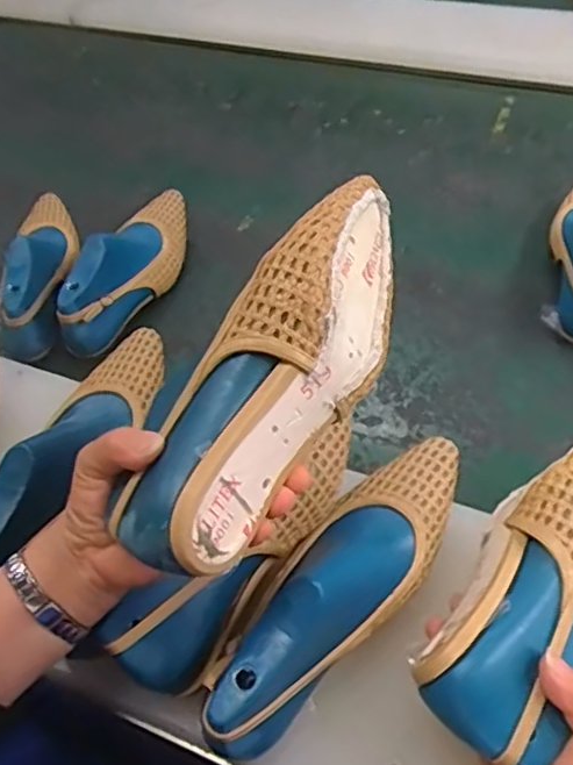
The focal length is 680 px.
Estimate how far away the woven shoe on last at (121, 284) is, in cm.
76.4
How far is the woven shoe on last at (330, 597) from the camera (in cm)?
44.3
